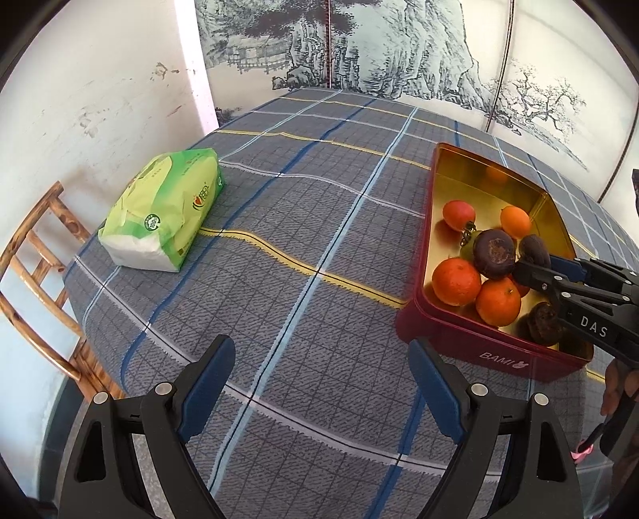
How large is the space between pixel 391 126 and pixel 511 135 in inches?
18.09

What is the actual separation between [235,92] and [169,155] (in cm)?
73.0

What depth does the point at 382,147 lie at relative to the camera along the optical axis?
1.057 feet

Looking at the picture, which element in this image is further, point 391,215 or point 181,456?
point 391,215

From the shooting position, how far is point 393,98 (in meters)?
0.567

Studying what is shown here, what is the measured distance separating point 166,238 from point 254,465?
18.3cm

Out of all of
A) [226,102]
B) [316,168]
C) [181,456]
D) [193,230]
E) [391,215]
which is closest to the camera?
[181,456]

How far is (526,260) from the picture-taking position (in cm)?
13.5

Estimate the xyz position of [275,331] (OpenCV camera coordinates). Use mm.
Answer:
(-32, 43, 168)

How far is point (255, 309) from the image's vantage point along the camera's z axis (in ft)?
0.576

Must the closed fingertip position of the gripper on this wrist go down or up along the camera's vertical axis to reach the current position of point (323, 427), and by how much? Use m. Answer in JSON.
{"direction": "down", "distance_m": 0.062}

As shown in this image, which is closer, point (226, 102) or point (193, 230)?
point (193, 230)

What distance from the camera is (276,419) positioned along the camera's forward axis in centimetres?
13.2

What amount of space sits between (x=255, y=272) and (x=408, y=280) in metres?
0.123

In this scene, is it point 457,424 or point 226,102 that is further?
point 226,102

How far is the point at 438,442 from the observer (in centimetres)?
11.8

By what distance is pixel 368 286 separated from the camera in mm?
188

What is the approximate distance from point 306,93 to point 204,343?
0.626 metres

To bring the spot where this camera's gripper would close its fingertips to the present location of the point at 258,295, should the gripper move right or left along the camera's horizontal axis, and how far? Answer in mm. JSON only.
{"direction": "left", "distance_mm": 47}

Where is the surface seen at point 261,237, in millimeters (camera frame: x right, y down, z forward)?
(-50, -28, 203)

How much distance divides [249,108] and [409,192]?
0.791 meters

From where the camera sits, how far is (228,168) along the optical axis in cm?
29.2

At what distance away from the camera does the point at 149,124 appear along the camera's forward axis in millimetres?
608

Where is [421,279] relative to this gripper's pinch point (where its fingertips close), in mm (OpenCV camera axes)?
(58, -30, 2)

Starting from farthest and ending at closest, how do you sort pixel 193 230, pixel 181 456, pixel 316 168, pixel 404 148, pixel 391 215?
pixel 404 148
pixel 316 168
pixel 391 215
pixel 193 230
pixel 181 456

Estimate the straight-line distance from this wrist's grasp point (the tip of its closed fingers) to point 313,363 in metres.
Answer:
0.036

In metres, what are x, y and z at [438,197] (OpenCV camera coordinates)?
(0.137, -0.085, 0.253)
